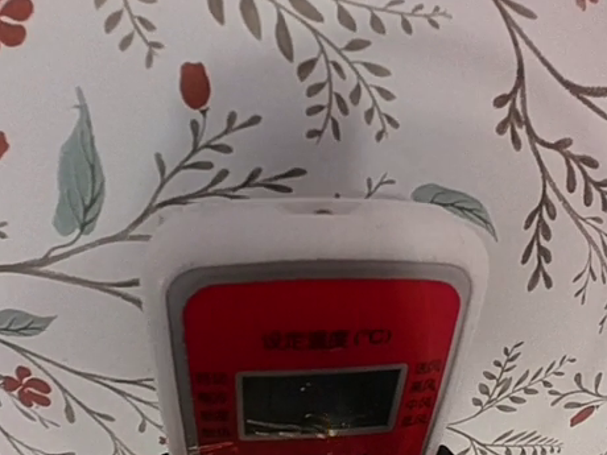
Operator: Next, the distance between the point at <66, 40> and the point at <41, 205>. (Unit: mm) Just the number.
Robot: 37
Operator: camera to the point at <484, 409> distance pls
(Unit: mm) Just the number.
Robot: 120
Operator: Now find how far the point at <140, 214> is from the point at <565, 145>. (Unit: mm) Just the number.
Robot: 100
